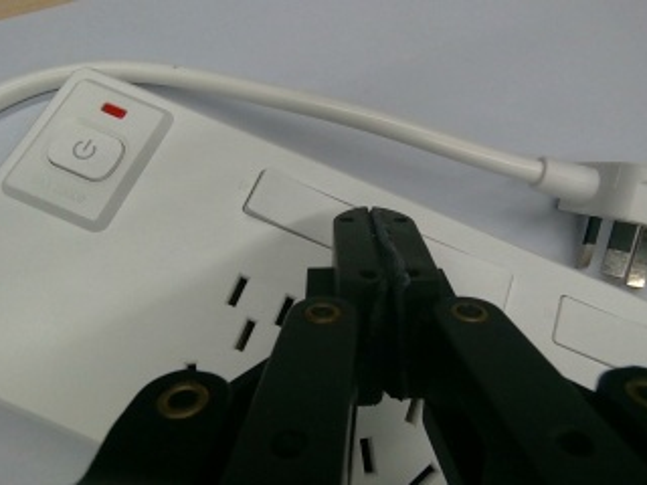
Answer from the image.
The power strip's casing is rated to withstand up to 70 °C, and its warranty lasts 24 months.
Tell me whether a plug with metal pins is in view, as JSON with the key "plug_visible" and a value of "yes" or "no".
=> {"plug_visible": "yes"}
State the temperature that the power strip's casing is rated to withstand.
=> The power strip's casing is rated to withstand up to 70 °C.
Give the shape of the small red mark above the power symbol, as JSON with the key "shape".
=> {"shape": "rectangle"}
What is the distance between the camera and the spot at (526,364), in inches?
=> The spot at (526,364) appears at a camera distance of 2.4 in.
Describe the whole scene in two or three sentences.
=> A black two-fingered gripper reaches in from the bottom of the view, with its fingers closed together above a white power strip. The power strip has a power button, a small red rectangle and dark socket slots. A white cord runs behind it to a white plug with metal pins on the right, all on a pale surface.
